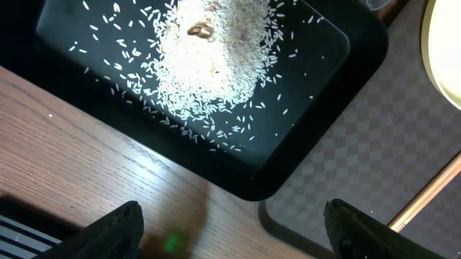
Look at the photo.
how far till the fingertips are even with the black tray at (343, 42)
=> 0.157 m more.
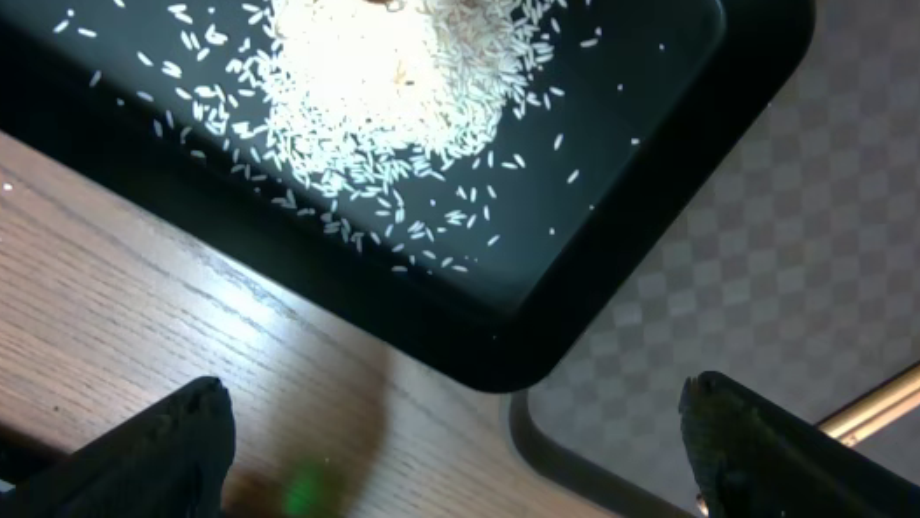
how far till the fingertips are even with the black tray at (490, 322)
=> 0.134 m more.
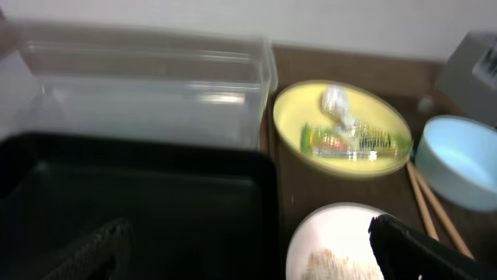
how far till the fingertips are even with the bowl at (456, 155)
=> 0.222 m more.
